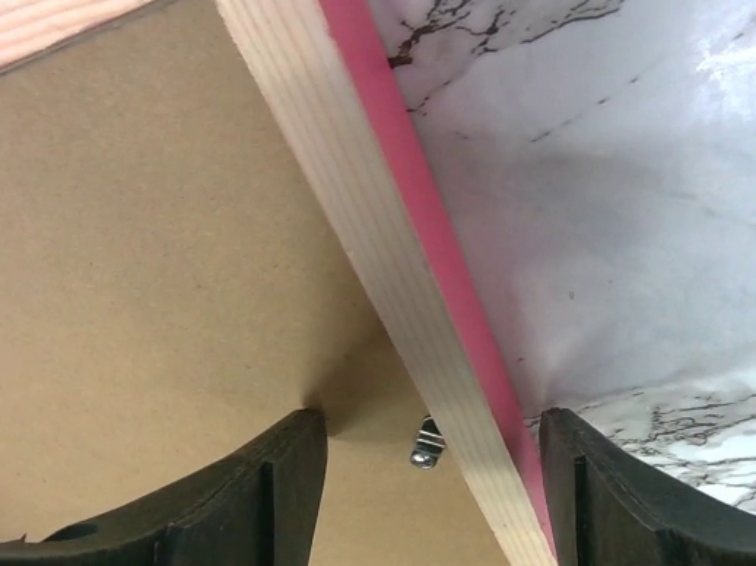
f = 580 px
required lateral move for the pink bar @ <353, 31>	Left
tool tip to the small metal clip @ <428, 445>	0.011m
